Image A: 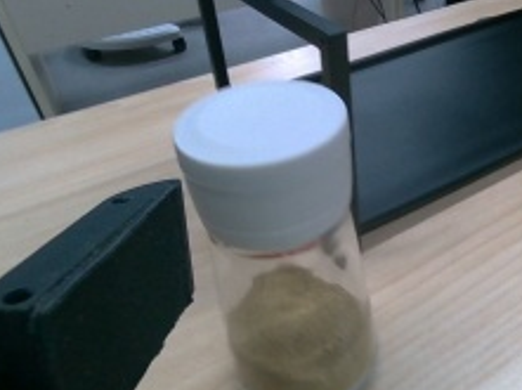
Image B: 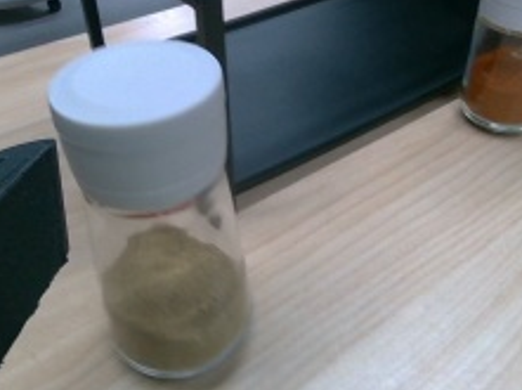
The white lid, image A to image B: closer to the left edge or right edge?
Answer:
left edge
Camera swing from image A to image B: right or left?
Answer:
right
